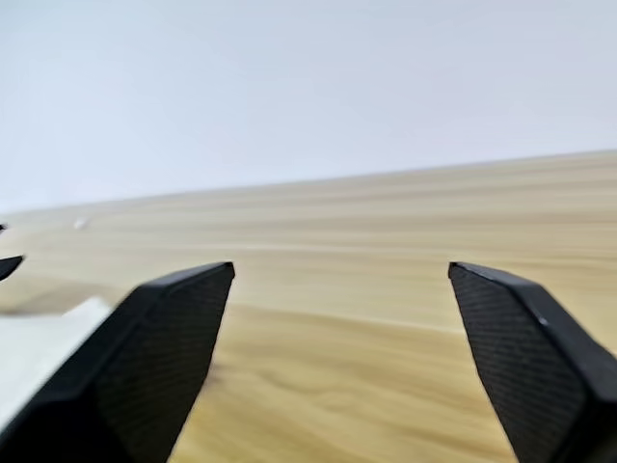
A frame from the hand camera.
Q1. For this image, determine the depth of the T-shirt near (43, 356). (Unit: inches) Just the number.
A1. 9.6

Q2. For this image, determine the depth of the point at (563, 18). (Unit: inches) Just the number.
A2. 16.4

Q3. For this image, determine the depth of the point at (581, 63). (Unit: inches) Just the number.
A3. 17.0

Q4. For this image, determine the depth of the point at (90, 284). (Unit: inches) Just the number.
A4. 14.9

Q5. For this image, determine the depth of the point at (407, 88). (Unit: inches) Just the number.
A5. 20.4

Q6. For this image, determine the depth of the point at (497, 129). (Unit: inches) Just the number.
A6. 20.0

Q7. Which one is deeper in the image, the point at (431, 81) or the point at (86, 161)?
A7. point at (86, 161)

